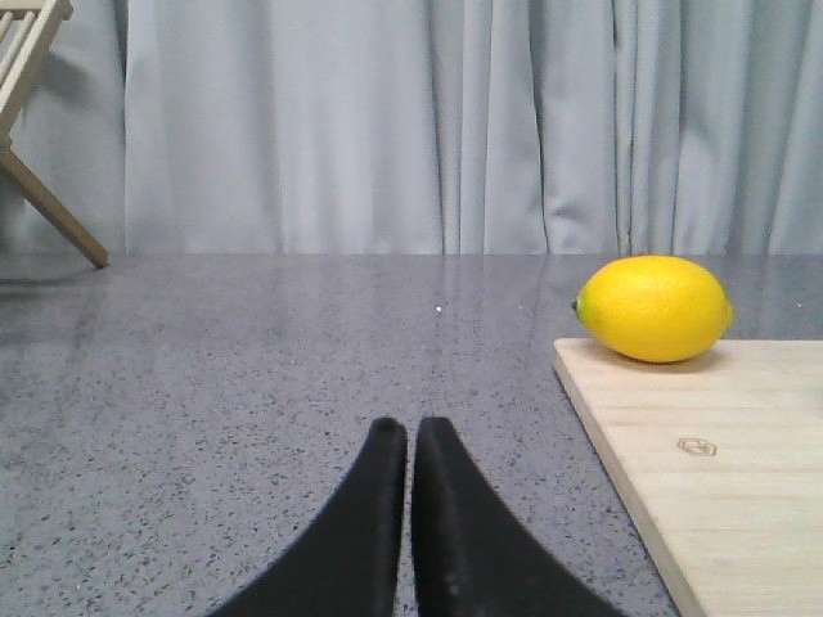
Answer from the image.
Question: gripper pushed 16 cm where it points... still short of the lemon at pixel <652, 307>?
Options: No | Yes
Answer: Yes

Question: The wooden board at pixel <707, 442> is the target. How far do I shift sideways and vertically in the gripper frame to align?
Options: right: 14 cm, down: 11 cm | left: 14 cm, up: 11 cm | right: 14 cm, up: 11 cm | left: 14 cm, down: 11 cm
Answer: right: 14 cm, down: 11 cm

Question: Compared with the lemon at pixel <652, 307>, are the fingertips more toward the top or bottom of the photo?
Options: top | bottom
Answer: bottom

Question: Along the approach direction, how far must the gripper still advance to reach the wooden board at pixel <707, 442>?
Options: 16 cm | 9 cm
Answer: 16 cm

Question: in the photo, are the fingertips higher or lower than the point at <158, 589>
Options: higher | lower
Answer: higher

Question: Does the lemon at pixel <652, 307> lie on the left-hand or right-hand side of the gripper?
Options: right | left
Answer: right

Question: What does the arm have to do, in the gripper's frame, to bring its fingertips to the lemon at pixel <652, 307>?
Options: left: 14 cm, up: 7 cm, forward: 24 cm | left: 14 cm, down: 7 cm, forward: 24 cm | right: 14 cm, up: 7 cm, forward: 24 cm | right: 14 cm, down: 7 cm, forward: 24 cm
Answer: right: 14 cm, down: 7 cm, forward: 24 cm

